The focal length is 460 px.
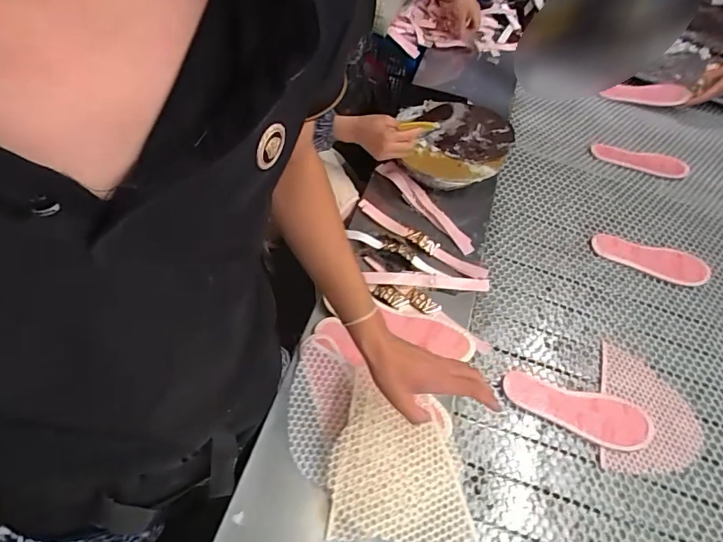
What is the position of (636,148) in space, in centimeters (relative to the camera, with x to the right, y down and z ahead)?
(66.8, -29.9, 115.3)

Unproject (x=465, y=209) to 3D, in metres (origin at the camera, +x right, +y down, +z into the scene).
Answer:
(0.205, -0.121, 0.926)

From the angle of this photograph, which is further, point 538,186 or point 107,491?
point 538,186

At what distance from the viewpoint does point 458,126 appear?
0.946 m

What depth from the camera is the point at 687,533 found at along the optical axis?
66.9 centimetres

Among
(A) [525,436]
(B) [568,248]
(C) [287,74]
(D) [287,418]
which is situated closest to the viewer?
(C) [287,74]

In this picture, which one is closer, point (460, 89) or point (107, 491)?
point (107, 491)

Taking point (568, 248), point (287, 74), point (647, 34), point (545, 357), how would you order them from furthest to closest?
point (647, 34)
point (568, 248)
point (545, 357)
point (287, 74)

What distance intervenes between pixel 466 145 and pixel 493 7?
2.148 feet

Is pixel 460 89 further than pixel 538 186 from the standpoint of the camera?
Yes

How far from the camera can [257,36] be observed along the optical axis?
196 millimetres

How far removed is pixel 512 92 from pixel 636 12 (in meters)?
0.404

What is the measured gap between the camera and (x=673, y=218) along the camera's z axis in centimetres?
104.2

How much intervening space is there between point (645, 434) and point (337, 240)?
59.3 cm

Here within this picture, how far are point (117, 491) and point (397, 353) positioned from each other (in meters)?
0.304

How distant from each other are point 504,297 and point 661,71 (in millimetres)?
965

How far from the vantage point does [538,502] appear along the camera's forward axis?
661mm

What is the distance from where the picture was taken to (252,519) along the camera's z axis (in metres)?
0.566

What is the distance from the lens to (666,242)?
97.0 centimetres

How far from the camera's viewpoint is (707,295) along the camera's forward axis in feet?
3.061

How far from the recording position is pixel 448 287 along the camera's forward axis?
801 mm

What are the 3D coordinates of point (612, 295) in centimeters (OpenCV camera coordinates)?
(46.8, 4.5, 88.4)

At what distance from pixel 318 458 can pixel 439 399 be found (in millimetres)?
193
